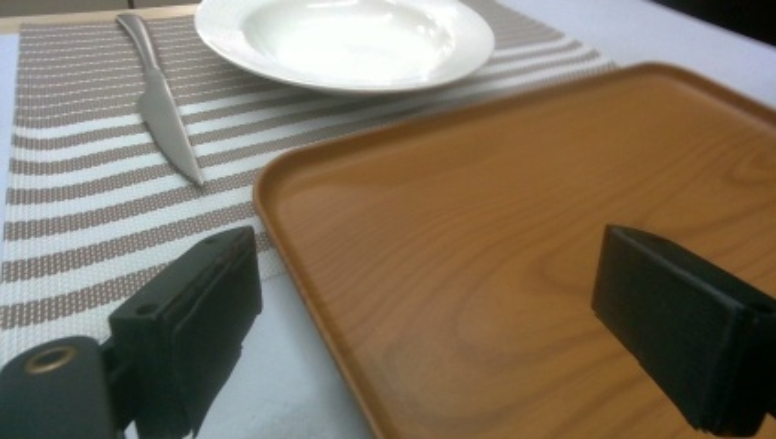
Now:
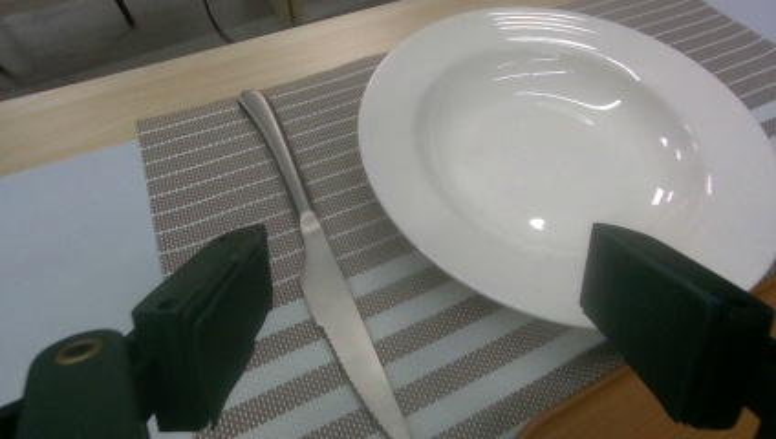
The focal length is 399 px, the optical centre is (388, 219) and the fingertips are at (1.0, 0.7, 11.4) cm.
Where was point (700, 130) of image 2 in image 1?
[442, 16]
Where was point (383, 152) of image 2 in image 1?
[217, 31]
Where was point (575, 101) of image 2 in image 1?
[362, 15]
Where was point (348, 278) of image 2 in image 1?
[179, 106]
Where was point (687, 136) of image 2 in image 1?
[431, 20]
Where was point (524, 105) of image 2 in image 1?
[328, 19]
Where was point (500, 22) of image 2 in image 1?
out of view
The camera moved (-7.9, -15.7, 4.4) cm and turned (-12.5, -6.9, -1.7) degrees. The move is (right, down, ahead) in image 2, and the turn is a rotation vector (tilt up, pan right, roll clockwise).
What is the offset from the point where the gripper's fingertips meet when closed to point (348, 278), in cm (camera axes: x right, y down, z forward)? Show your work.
Match in image 1: (179, 106)
Lens distortion: small
Without the rotation = (179, 106) rotated by (12.5, 6.9, 1.7) degrees = (226, 8)
Disparity in y = 8 - 278 = -270 px
Pixels from centre = 8 - 219 = -211 px
Depth = (focal length * move down - pixels from centre * move ahead) / disparity = (399 * (-15.7) - (-211) * 4.4) / (-270) = (-6264.3 - (-928.4)) / (-270) = -5335.9 / (-270) = 19.8 cm
Right of the camera = (x - centre x) * depth / focal length = (348 - 388) * 19.8 / 399 = -2.0 cm
Down from the camera = (y - centre y) * depth / focal length = (278 - 219) * 19.8 / 399 = 2.9 cm
From the fingertips = (right, down, depth) - fingertips = (-2.0, 2.9, 19.8) - (1.0, 0.7, 11.4) = (-3.0, 2.2, 8.4) cm
Would the fingertips close on that exact spot? no
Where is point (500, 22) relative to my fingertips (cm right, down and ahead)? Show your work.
Match in image 1: out of view, so can't triangulate
Depth by eye ≈ 25.2 cm
Right of the camera ≈ 7.2 cm
Down from the camera ≈ -12.6 cm
From the fingertips = (right, down, depth) - fingertips = (7.2, -12.6, 25.2) - (1.0, 0.7, 11.4) = (6.2, -13.3, 13.8) cm
Would the fingertips close on that exact spot? no
